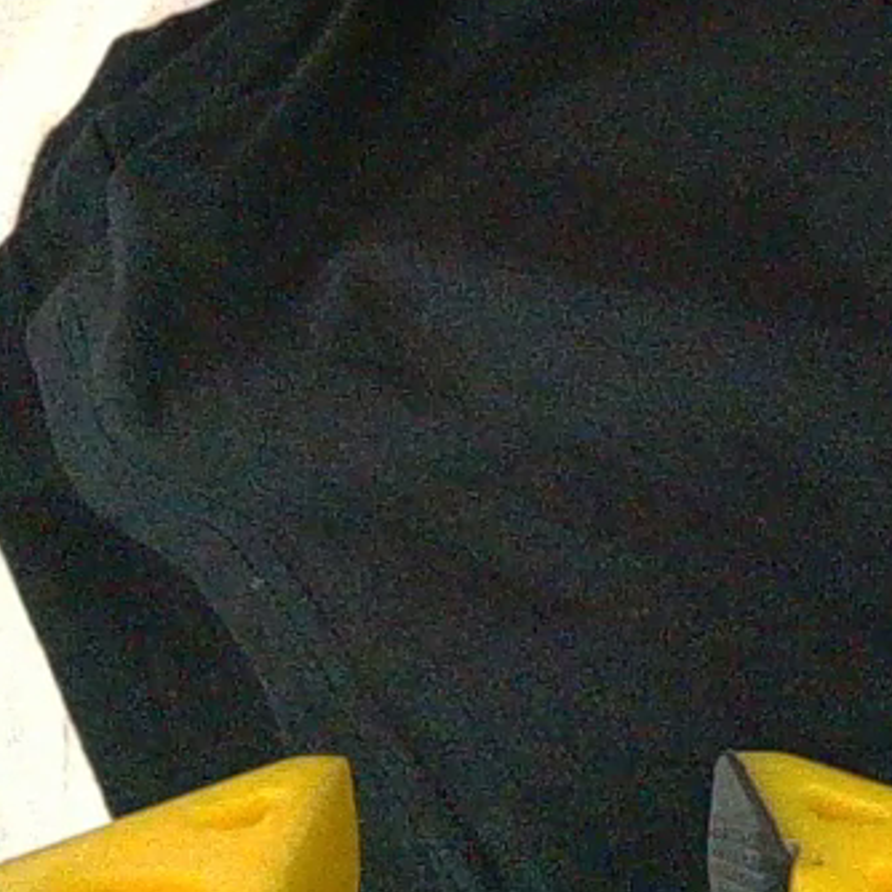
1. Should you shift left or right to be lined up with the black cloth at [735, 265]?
Right.
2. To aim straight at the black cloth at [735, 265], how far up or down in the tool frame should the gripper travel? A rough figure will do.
22 millimeters up.
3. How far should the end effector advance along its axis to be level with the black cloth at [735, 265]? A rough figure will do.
Approximately 87 millimeters.
